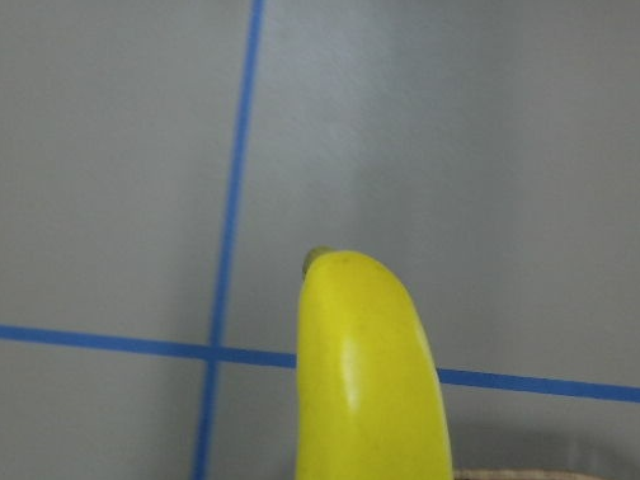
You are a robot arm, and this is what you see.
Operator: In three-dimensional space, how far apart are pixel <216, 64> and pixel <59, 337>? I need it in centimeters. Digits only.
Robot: 24.6
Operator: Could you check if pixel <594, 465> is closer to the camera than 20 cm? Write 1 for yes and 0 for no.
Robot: 0
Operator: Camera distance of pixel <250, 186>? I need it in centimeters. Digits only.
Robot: 45.4
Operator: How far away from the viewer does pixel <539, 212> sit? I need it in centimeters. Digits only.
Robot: 44.2
